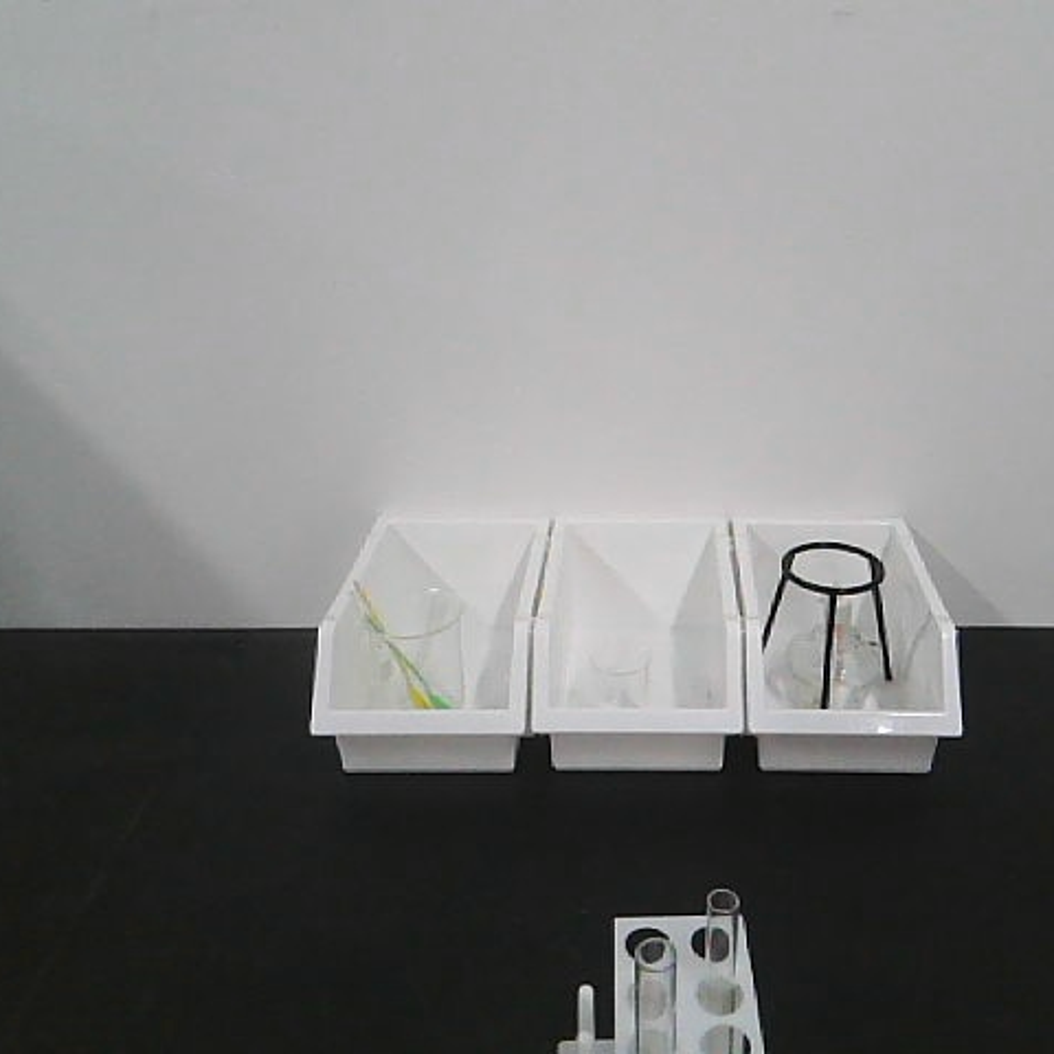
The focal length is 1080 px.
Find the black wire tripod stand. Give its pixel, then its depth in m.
(868, 587), 0.972 m
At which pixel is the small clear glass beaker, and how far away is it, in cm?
(622, 666), 93.2 cm
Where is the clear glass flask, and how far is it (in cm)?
(855, 642), 87.7 cm
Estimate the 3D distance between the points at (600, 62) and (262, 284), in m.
0.328
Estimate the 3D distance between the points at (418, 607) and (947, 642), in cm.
46.4
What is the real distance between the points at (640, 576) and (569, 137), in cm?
37.7
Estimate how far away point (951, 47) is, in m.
0.814
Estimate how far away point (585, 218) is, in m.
0.859
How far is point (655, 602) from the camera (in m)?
0.987
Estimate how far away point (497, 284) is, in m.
0.882
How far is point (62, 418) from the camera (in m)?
0.928
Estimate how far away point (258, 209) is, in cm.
86.2
